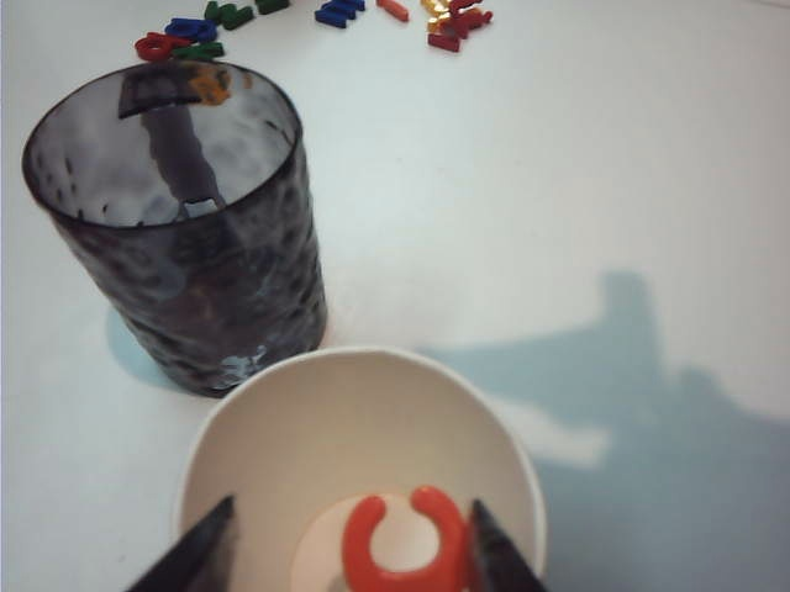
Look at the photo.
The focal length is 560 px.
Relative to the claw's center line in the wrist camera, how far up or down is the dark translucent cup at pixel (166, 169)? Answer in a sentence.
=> The vertical component of the dark translucent cup's offset from the gripper axis, in the wrist image, is 19 millimeters up.
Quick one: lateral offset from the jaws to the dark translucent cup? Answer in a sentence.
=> The side-to-side move that centers the gripper on the dark translucent cup is 82 millimeters to the left.
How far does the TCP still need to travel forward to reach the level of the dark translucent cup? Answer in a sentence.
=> Along the tool axis, the dark translucent cup sits beyond the tool tip by 143 millimeters.
